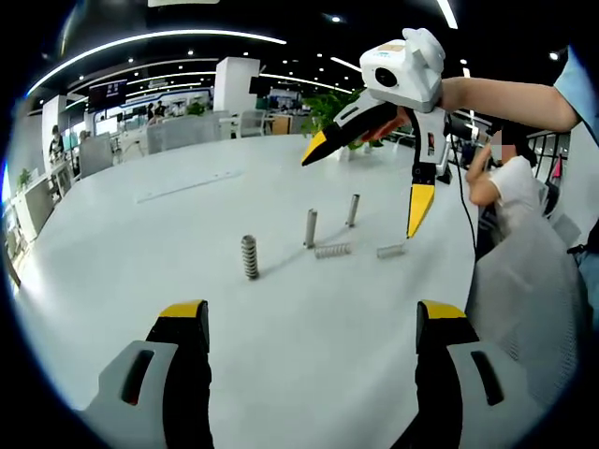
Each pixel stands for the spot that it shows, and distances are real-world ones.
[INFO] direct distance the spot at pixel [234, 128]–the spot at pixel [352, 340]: 331.5 cm
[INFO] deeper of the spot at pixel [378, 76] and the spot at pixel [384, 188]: The spot at pixel [384, 188]
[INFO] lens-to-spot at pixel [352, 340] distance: 16.2 cm
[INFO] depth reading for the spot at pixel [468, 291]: 21.1 cm
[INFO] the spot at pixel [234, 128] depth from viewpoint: 281.5 cm
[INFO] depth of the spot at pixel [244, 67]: 387.6 cm
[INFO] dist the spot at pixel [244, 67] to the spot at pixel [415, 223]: 568.1 cm
